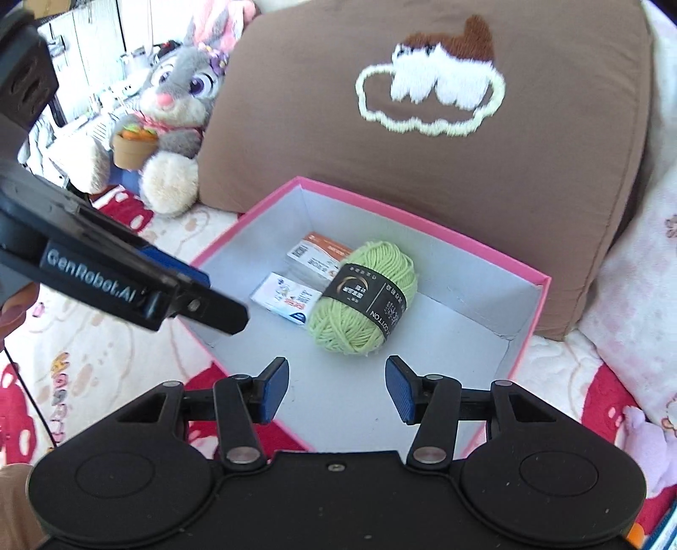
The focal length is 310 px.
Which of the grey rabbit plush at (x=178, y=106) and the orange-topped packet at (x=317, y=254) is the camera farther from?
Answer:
grey rabbit plush
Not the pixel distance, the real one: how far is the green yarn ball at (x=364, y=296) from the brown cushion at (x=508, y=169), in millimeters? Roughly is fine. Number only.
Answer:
165
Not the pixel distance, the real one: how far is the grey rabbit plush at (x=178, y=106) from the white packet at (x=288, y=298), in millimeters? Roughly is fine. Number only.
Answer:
436
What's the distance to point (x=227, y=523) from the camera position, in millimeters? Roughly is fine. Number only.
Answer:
39
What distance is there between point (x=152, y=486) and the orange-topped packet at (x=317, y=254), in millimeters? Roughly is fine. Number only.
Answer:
336
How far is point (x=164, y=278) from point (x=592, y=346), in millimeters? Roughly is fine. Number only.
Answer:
391
